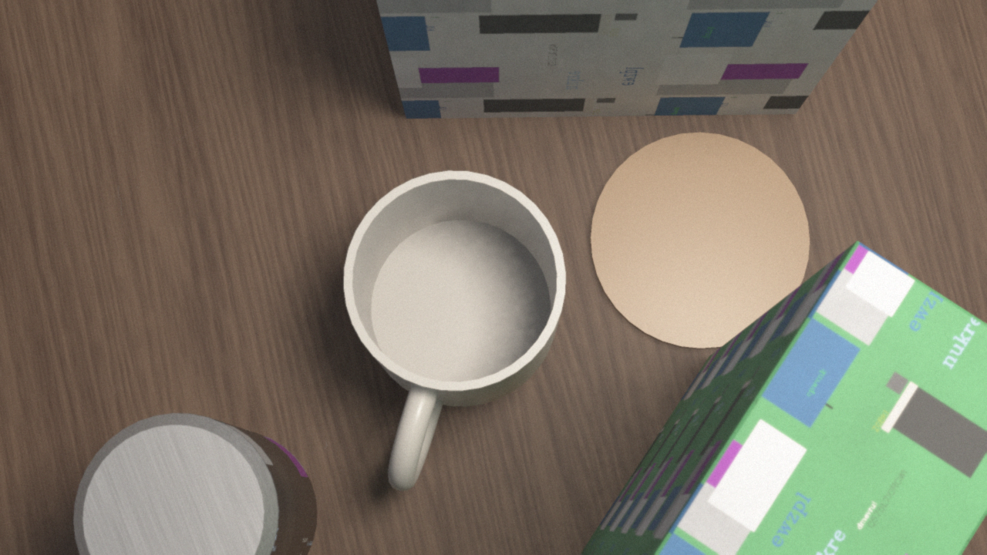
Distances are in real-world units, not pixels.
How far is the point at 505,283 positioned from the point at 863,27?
180mm

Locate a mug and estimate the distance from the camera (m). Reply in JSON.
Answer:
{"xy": [453, 297], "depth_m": 0.667}

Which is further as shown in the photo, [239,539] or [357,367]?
[357,367]

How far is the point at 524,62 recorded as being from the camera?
59.8 cm

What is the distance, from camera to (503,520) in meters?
0.659

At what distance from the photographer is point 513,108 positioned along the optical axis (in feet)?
2.181

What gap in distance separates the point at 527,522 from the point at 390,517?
53 mm

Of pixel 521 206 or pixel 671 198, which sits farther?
pixel 671 198

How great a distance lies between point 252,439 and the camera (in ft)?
1.856

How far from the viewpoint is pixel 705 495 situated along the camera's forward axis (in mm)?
377

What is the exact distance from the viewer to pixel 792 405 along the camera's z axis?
379mm

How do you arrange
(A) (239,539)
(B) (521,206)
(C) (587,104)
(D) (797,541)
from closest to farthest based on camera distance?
1. (D) (797,541)
2. (A) (239,539)
3. (B) (521,206)
4. (C) (587,104)

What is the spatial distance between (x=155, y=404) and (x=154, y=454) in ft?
0.417

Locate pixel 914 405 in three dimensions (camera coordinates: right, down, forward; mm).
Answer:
(95, 29, 379)

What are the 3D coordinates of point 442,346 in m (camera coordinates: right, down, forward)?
(-0.020, 0.027, 0.664)

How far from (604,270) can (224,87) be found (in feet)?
0.560

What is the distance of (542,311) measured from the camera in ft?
2.185

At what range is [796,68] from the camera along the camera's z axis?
0.610 m
